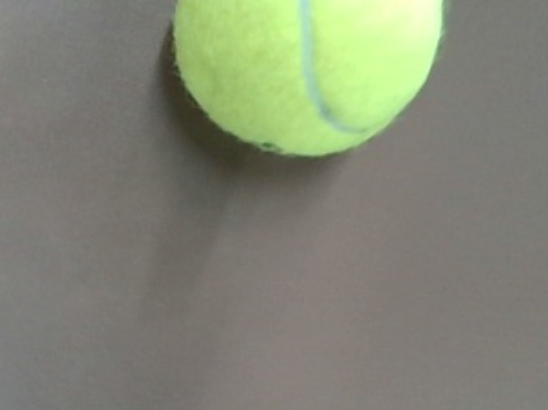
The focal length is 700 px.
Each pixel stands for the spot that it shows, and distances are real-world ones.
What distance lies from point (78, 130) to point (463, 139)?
128 millimetres

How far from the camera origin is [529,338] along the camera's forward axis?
10.55 inches

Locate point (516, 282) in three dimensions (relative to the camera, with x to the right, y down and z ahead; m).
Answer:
(0.084, 0.028, 0.262)

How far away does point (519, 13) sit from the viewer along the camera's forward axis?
246 mm

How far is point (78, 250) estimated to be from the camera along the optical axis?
21.0 cm

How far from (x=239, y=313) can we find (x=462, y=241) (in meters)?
0.08

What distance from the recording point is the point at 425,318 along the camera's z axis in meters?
0.25

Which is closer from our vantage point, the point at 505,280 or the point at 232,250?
the point at 232,250

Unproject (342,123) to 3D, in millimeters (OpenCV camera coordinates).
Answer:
(16, -20, 178)

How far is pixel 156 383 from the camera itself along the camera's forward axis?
0.736ft

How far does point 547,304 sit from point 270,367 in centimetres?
10.5

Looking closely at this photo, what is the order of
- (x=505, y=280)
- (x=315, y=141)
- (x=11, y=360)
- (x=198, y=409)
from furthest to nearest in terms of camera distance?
(x=505, y=280) > (x=198, y=409) > (x=11, y=360) > (x=315, y=141)

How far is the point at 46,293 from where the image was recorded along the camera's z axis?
0.683 feet

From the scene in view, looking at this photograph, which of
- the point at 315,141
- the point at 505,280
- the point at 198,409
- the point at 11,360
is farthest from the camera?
the point at 505,280

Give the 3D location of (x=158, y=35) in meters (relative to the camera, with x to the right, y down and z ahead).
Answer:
(-0.035, -0.051, 0.208)

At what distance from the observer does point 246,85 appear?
170mm

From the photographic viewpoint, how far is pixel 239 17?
164mm

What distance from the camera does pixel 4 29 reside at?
0.19 meters

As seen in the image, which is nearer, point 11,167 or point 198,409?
point 11,167

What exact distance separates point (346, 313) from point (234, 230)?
50mm

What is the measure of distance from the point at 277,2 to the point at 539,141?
0.436 ft

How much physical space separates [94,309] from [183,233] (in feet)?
0.12

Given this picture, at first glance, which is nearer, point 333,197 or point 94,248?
point 94,248
